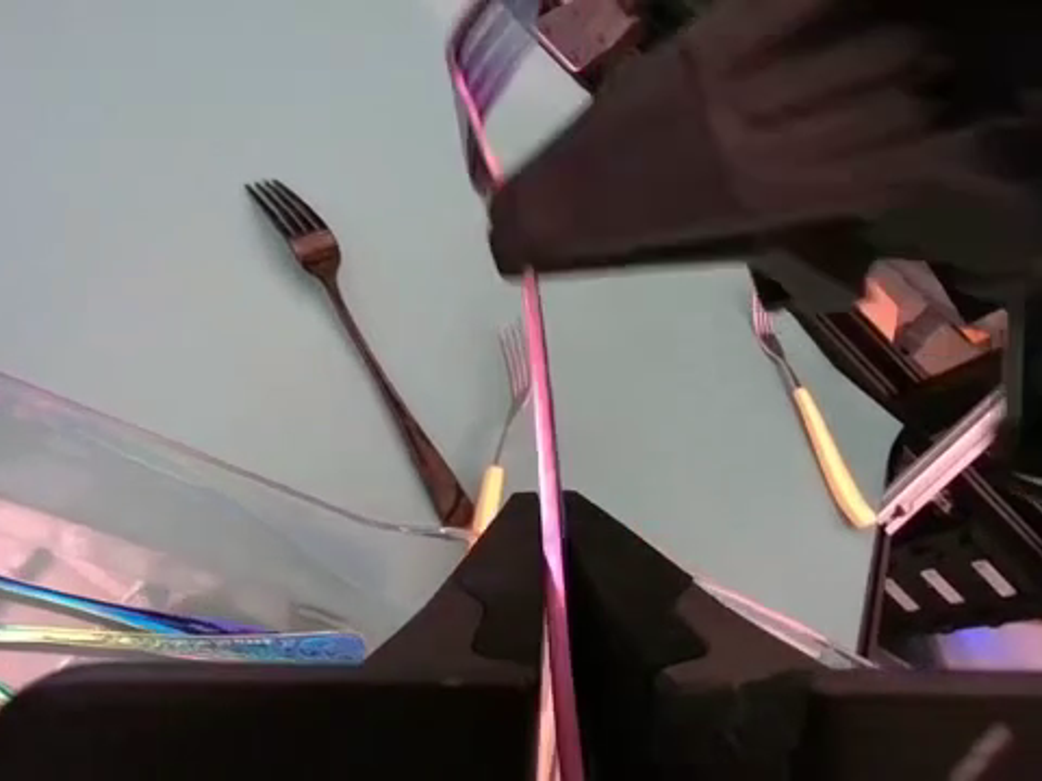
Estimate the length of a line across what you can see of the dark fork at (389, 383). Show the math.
Real span ≈ 20.7 cm
Endpoints: (271, 180), (470, 521)
Span in the image = sqrt((470 - 271)^2 + (521 - 180)^2) = 395 px
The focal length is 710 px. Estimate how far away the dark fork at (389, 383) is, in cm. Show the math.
Depth = focal length * real span / span in the image = 710 * 20.7 / 395 = 37.2 cm
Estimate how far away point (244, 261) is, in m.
0.35
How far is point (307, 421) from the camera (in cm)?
32.9
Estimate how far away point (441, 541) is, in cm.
33.7
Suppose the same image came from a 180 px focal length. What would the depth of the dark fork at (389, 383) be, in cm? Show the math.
Depth = focal length * real span / span in the image = 180 * 20.7 / 395 = 9.4 cm
